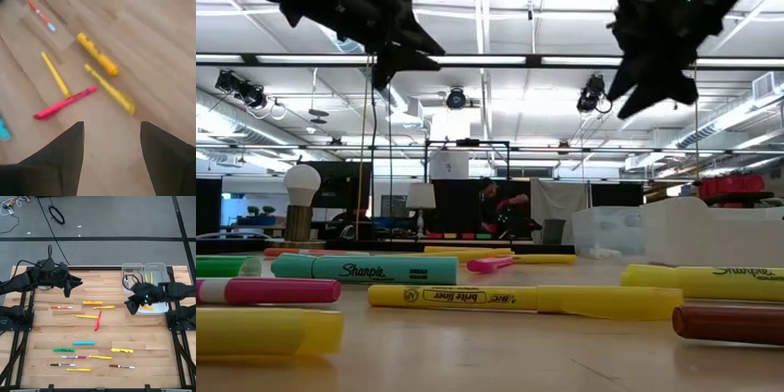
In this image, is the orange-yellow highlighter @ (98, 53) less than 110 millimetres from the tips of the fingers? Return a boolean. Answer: False
